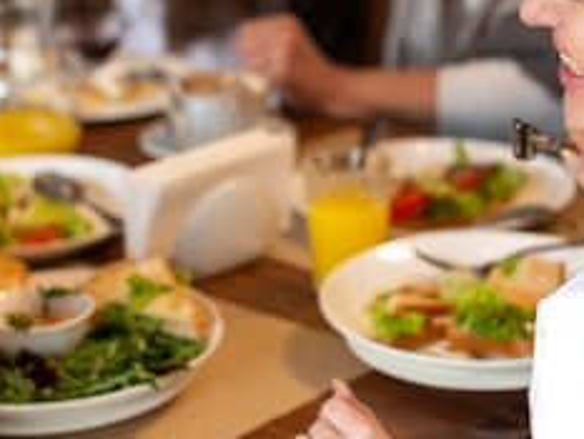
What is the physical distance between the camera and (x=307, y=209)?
6.21ft

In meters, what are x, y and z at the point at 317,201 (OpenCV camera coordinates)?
(0.02, -0.02, 1.83)

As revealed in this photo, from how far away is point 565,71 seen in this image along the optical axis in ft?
4.56

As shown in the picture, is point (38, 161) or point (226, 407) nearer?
point (226, 407)

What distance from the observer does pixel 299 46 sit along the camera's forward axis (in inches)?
92.9

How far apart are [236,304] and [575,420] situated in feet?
2.02

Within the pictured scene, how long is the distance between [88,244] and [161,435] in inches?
16.9

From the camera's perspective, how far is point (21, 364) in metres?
1.56

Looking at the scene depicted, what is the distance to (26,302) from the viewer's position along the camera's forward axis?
1.63 metres

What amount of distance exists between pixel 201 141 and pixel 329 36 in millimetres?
958

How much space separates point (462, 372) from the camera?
60.6 inches

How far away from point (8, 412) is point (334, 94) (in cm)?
102

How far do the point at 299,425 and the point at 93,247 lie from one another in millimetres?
482

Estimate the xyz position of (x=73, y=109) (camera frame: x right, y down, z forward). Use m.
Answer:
(-0.27, -0.14, 2.28)

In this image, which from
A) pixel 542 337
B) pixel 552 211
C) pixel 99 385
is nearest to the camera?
pixel 542 337

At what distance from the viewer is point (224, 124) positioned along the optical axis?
2110mm

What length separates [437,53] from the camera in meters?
2.80

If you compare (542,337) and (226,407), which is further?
(226,407)

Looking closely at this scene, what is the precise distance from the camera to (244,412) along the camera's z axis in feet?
5.03

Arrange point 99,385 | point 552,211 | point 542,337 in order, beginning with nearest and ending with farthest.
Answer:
point 542,337
point 99,385
point 552,211

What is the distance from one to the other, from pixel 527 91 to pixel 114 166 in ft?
2.03

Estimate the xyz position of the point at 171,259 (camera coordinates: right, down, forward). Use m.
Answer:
(-0.12, 0.04, 1.83)

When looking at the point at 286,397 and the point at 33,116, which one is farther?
the point at 33,116
